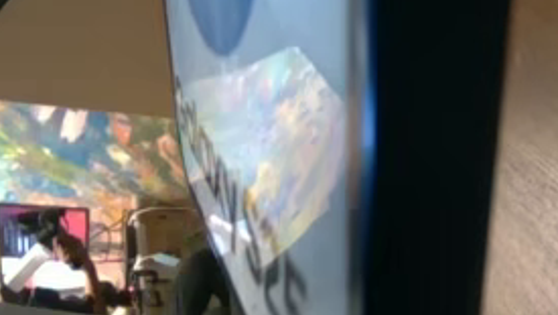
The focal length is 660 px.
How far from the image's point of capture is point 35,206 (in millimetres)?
2249

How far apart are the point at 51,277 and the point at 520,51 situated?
2.025m

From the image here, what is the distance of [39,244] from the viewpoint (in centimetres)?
219.1

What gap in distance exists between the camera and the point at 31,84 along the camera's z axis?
776mm

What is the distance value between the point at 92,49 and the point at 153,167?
1.622m

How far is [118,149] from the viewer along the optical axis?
2318 mm

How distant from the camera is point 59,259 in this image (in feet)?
7.166

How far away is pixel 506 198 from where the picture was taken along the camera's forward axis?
0.428m

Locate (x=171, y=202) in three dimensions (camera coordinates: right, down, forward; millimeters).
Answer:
(-389, 163, 2377)

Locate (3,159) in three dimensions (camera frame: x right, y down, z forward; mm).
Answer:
(-929, 8, 2207)

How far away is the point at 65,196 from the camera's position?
232.0cm

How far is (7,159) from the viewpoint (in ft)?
7.257

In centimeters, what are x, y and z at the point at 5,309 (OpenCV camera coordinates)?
(-14.3, 8.0, 33.9)

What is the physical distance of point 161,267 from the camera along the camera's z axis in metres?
2.016
